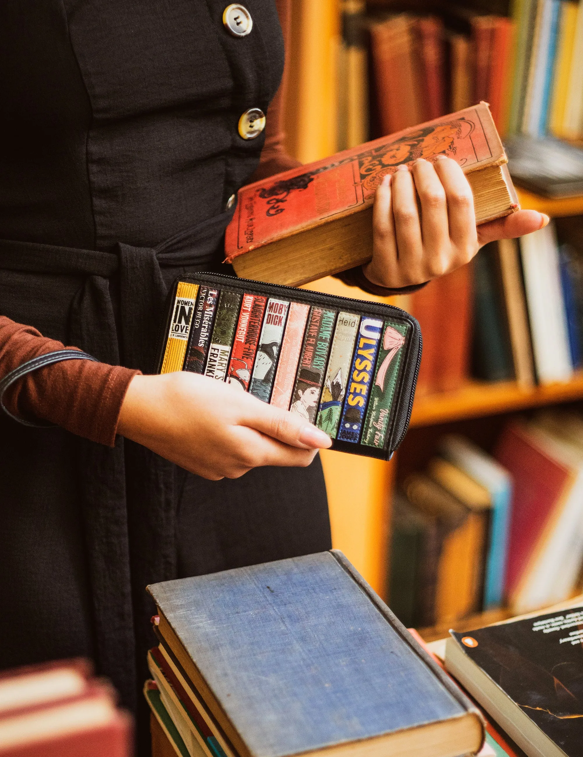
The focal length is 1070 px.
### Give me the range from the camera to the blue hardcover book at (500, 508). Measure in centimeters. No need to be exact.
Looks like 127 cm.

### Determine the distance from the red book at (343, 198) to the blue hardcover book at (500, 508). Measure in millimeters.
Estimated: 697 mm.

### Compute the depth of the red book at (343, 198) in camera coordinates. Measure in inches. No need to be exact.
26 in.

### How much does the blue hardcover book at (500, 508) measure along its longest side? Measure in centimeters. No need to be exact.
around 20 cm

